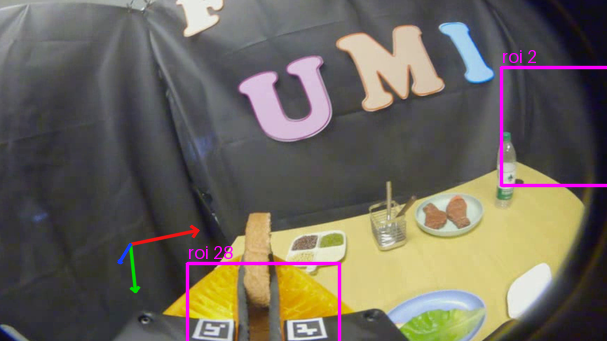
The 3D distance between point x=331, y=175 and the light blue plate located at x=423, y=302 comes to 659 millimeters.
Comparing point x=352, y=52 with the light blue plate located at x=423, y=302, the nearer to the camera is the light blue plate located at x=423, y=302.
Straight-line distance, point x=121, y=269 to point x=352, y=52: 1179 millimeters.
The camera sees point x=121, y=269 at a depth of 466 millimeters.
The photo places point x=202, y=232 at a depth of 840 millimeters.
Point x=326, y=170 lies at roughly 909 millimeters from the camera.
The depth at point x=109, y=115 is 546 millimeters.
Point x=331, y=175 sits 913 millimeters from the camera.
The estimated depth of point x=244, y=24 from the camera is 769 millimeters.
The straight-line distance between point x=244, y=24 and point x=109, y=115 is 691 millimeters.
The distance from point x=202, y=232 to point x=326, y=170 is 583 millimeters.
